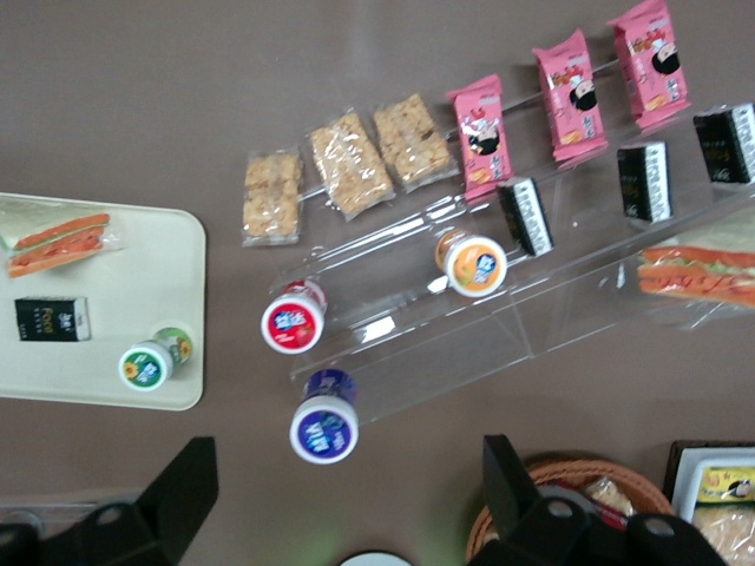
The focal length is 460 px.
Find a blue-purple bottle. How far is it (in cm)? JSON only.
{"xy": [325, 427], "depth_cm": 37.0}
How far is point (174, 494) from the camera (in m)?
0.11
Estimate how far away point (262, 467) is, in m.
0.64
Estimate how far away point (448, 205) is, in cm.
56.6
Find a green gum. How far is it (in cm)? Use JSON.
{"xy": [146, 364], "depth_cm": 51.1}
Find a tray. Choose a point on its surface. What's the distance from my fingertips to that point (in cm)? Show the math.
Where the fingertips would meet: at (354, 439), depth: about 15.5 cm
Tray: at (131, 283), depth: about 57.5 cm
Forward = object depth - fingertip depth = 57.5 - 15.5 = 42.0 cm
Right of the fingertips: about -31.0 cm
Down from the fingertips: about -5.3 cm
Total distance = sqrt(forward^2 + right^2 + down^2) = sqrt(42.0^2 + (-31.0)^2 + (-5.3)^2) = 52.5 cm
